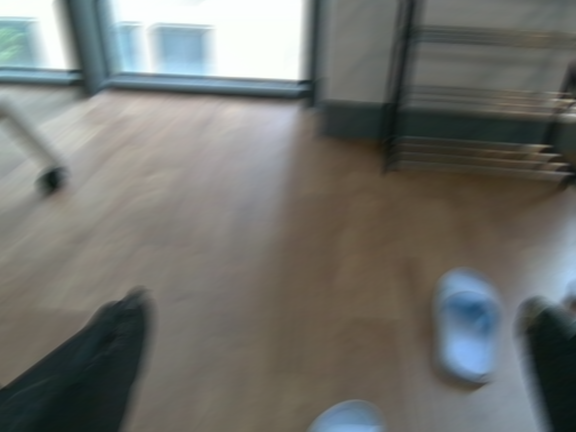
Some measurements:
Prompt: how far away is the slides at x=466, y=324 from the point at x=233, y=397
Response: 38.6cm

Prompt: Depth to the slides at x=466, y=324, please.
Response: 73.7cm

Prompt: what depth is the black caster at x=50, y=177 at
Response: 115.2cm

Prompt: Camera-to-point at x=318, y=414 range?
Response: 63.7cm

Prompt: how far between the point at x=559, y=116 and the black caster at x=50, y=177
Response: 139.2cm

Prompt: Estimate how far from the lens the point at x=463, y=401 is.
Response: 65.9cm

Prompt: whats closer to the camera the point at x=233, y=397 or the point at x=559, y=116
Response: The point at x=233, y=397

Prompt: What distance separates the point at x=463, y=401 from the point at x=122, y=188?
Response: 90.5cm

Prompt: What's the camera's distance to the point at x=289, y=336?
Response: 75.0cm

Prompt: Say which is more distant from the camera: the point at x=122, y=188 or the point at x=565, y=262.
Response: The point at x=122, y=188

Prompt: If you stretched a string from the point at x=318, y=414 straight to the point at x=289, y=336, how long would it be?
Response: 14.3cm

